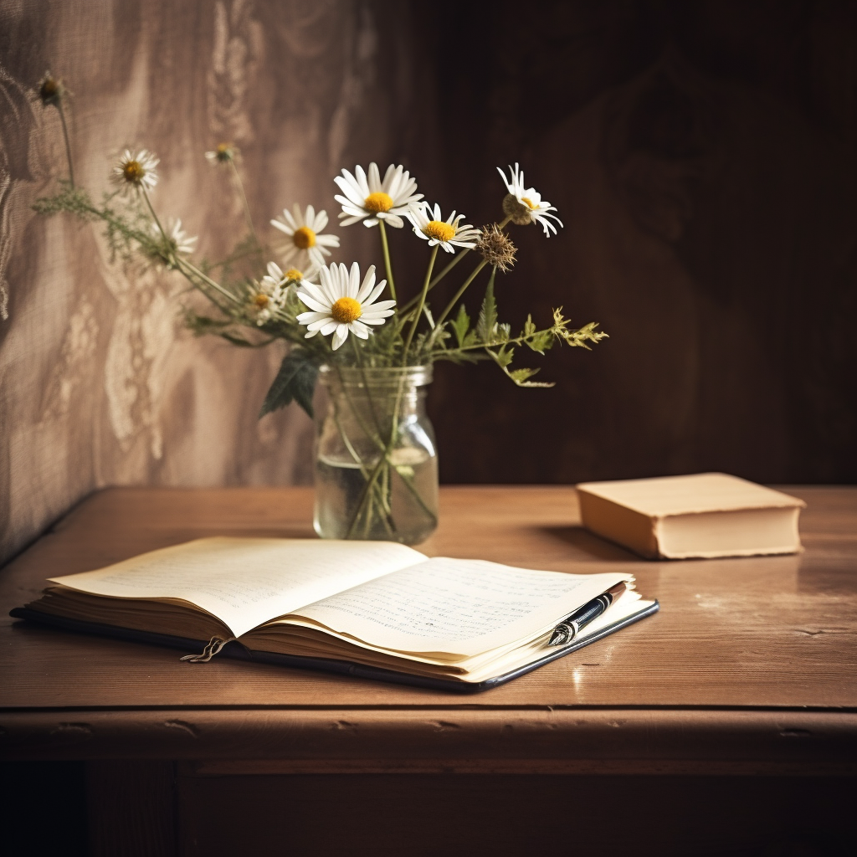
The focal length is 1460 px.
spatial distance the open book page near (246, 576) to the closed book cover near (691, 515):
28 centimetres
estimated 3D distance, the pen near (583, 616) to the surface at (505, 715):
9 centimetres
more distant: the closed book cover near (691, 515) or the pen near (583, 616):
the closed book cover
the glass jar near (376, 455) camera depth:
87 centimetres
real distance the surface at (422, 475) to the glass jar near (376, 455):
3 centimetres
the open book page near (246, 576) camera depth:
77 centimetres
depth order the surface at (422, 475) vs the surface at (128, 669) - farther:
the surface at (422, 475)
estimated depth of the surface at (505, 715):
64 centimetres
